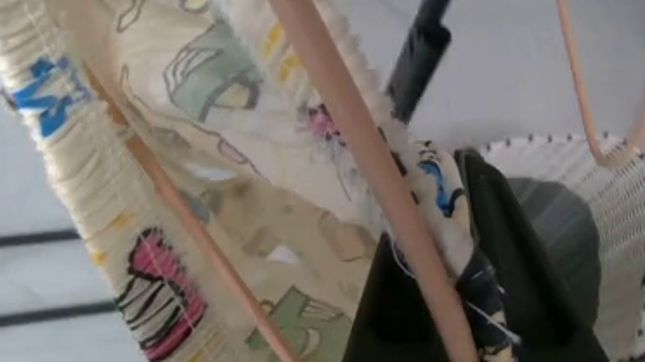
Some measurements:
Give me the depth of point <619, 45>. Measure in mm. 1376 mm
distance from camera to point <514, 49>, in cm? 133.2 cm
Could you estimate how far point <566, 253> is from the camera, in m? 0.956 m
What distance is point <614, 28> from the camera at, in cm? 138.8 cm
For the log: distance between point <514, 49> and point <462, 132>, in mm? 278 mm
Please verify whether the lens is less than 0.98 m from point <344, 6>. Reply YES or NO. NO
